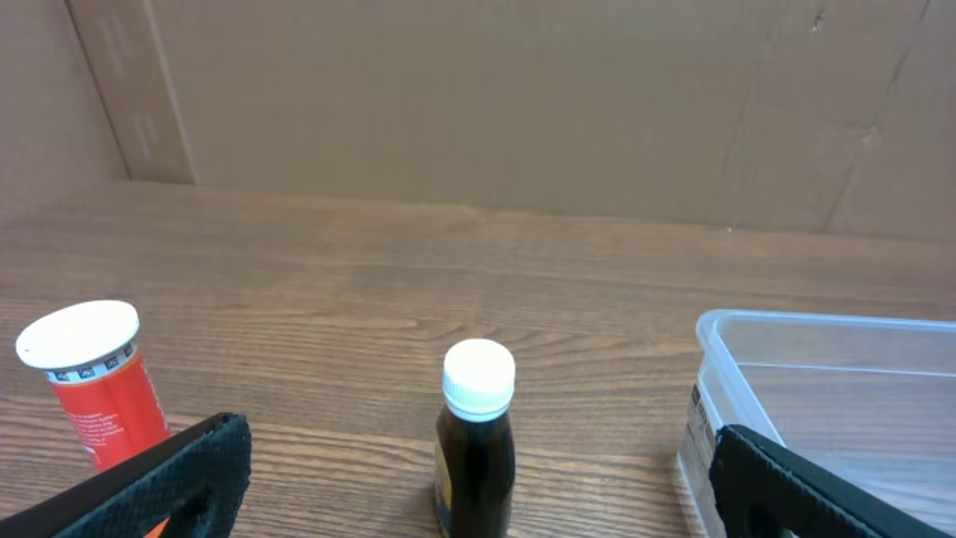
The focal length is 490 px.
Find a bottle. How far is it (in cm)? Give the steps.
Location: (475, 443)
Edge pixels: (438, 438), (511, 438)
Size in the image = 511 − 438 = 73 px
Physical size ≈ 3.1 cm
Depth = focal length × physical size ÷ size in the image = 490 × 3.1 ÷ 73 = 20.8 cm
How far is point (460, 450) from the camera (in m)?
0.20
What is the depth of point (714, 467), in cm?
9.6
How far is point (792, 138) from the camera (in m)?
0.54
